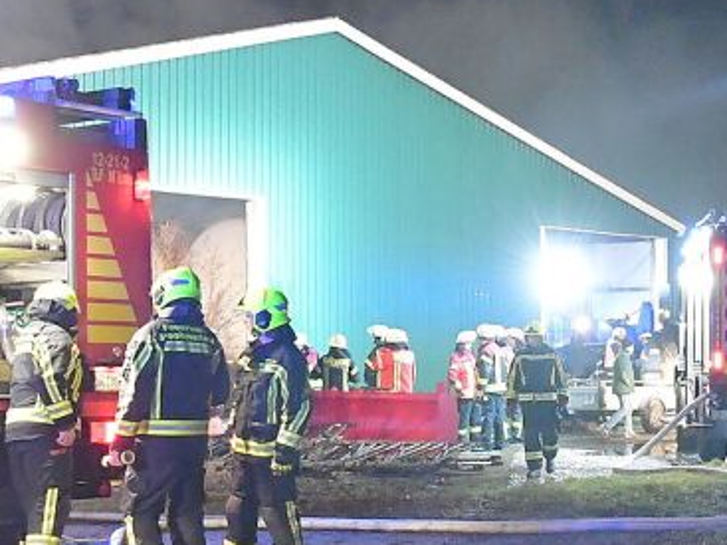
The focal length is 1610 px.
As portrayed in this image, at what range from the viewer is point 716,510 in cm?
1252

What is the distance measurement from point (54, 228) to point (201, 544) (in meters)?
2.37

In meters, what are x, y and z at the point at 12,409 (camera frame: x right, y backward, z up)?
(-1.86, -8.62, -0.72)

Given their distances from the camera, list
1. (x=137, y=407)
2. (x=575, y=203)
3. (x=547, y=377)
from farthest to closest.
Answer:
(x=575, y=203) → (x=547, y=377) → (x=137, y=407)

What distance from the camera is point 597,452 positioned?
20.1 m

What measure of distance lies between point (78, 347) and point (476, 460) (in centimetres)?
920

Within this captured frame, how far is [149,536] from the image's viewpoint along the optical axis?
326 inches

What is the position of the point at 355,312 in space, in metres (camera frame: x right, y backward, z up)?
(-0.12, -25.62, -0.63)

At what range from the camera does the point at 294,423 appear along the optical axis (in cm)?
896

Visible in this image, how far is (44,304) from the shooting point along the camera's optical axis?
8652mm

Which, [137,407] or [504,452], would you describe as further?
[504,452]

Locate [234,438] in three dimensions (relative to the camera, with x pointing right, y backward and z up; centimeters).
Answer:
(-71, -901, -92)

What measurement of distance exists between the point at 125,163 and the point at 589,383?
14466 mm

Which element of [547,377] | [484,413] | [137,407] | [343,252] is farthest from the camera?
[343,252]

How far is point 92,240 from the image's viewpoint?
990cm

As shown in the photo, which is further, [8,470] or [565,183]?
[565,183]

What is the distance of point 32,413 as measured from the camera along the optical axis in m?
8.59

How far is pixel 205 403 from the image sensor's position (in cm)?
844

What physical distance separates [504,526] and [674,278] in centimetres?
2095

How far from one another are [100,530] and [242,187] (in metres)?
11.8

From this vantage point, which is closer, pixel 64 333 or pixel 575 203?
pixel 64 333

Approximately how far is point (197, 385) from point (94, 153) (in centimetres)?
219

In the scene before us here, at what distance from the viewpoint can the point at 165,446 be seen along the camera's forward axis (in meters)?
8.30
